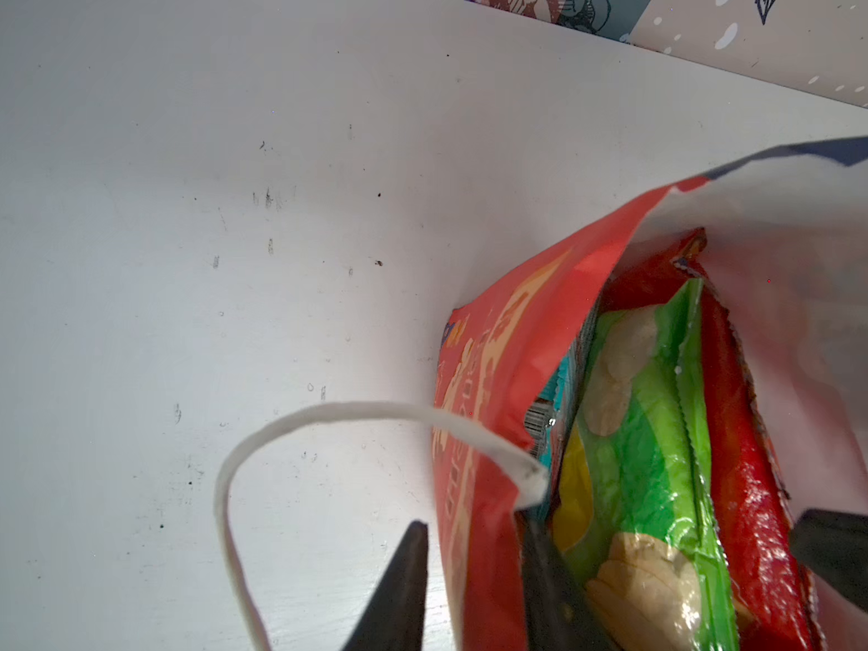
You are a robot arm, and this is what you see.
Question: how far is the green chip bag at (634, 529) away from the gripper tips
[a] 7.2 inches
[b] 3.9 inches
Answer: [b]

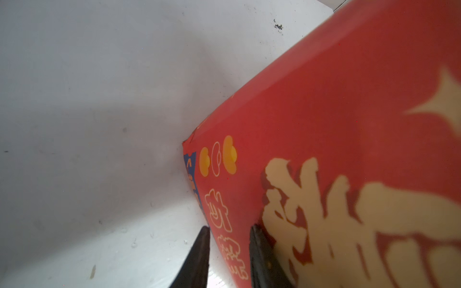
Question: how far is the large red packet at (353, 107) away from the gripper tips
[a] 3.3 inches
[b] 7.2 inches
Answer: [a]

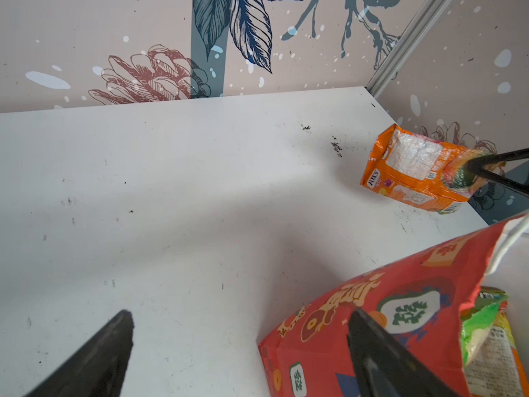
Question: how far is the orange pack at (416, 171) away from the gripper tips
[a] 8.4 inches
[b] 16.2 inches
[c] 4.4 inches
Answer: [b]

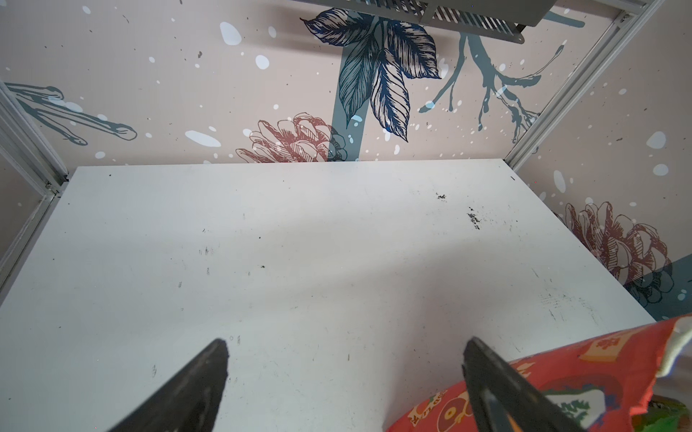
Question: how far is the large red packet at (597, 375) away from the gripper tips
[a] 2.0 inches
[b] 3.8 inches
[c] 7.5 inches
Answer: [c]

